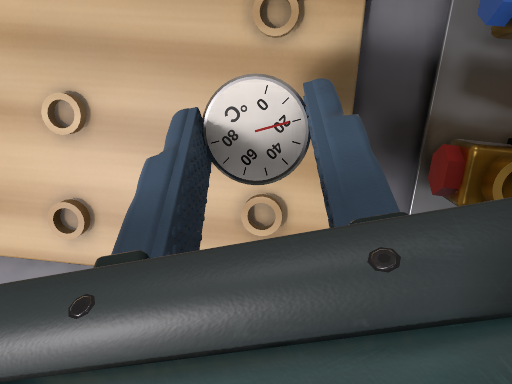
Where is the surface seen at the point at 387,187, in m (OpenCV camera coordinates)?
(0.030, -0.001, 0.089)

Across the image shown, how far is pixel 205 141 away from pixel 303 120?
1.43 inches

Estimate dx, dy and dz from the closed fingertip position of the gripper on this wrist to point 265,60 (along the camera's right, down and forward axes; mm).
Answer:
(6, -49, 82)

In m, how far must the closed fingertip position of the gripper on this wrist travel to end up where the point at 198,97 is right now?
0.10

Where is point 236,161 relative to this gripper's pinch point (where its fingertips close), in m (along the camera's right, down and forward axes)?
(-0.007, 0.017, -0.006)

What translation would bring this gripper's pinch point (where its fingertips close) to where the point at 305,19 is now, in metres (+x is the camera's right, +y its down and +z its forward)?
(0.029, -0.070, 0.075)

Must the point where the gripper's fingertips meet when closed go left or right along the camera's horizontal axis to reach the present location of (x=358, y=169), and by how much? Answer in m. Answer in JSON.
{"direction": "right", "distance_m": 0.025}

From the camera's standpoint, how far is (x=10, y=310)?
70 mm

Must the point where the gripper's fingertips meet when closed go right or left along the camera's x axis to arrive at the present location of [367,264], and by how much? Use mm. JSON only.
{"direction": "right", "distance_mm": 17}

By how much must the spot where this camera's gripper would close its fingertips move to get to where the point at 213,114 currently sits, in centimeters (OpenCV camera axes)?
(-1.5, 0.1, -0.9)

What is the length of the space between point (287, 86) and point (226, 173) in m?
0.04

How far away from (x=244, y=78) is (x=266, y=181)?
0.123 feet

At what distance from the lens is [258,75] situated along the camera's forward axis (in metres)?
0.14

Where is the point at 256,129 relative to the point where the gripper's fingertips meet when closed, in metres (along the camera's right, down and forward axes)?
(0.000, 0.006, -0.010)

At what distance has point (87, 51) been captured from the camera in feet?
0.80

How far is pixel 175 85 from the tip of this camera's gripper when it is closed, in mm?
110

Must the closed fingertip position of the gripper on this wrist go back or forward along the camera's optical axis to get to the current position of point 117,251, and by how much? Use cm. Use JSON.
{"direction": "back", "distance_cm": 5.6}

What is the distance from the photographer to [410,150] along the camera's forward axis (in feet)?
0.80

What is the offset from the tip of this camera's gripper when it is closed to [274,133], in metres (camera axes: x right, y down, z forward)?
(0.007, 0.008, -0.010)

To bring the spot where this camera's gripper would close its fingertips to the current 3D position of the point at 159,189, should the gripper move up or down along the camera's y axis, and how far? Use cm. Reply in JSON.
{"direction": "down", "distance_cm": 2.8}
